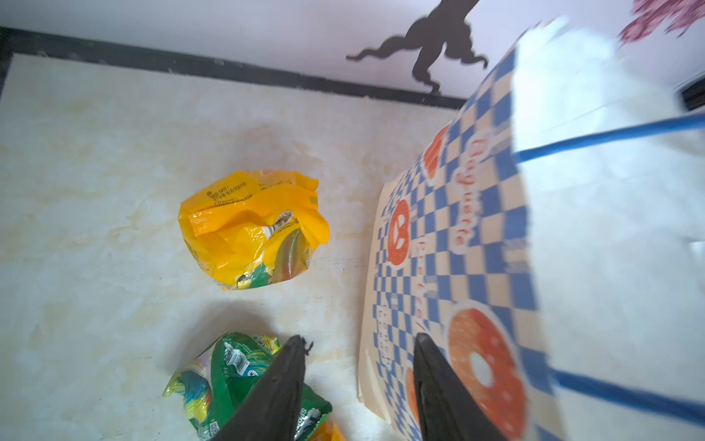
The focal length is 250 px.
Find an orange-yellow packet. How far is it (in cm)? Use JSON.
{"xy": [253, 224], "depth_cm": 20.2}
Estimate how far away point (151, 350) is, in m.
0.264
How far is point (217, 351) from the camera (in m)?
0.243
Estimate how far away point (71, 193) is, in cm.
27.5
